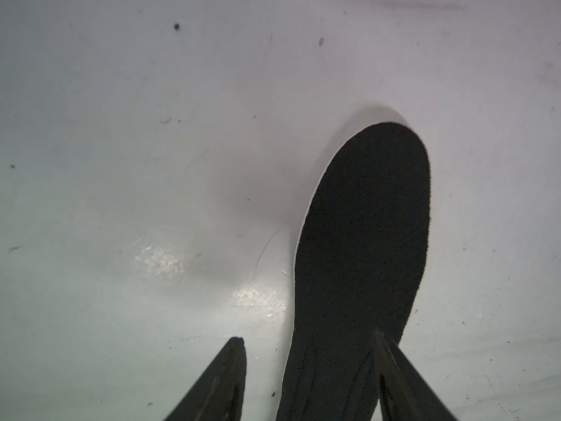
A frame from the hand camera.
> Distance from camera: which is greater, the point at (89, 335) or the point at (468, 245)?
the point at (468, 245)
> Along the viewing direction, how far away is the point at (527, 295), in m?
0.171 meters
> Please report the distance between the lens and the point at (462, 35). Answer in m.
0.116 meters
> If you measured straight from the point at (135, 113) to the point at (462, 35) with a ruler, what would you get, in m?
0.162 meters
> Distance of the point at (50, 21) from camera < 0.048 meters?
no
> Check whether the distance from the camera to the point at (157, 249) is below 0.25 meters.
yes
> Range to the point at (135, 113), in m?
0.101 meters
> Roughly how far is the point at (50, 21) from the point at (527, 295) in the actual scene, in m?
0.316 meters
